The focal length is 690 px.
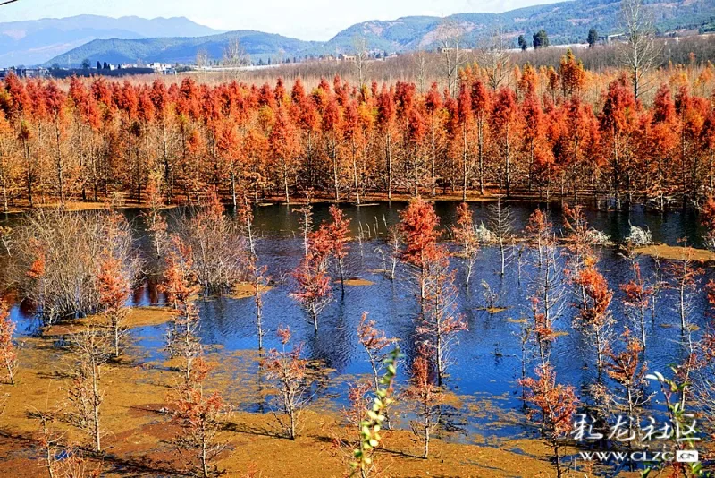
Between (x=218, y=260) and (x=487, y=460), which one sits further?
(x=218, y=260)

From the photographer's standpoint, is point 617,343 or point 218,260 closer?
point 617,343

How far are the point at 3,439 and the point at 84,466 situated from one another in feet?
17.8

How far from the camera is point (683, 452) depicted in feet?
21.2

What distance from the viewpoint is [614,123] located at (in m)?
61.3

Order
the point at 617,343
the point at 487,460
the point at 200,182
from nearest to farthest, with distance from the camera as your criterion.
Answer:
the point at 487,460 < the point at 617,343 < the point at 200,182

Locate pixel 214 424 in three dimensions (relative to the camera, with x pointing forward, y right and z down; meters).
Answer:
(23.42, -4.84, 6.26)

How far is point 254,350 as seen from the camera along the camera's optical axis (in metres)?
32.3

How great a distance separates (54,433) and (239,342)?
1076cm

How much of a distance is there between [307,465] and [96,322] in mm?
19211

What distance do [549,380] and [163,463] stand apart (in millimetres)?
12660

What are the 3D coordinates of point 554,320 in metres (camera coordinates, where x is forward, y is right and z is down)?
(33.78, 9.60, 3.94)

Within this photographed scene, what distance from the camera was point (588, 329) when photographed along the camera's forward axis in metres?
31.0

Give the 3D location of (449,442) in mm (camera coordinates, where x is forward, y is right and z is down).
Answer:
(23109, 3052, 6775)

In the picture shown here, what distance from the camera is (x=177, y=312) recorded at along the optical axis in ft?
98.9

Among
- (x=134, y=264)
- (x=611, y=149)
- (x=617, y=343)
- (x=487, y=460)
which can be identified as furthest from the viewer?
(x=611, y=149)

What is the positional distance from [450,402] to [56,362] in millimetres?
18019

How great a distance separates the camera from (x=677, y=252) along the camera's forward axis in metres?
44.5

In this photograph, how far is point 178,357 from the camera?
31.7 metres

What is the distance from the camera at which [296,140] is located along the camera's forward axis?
77.3 meters

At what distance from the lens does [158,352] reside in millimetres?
32531

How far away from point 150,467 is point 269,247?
1219 inches
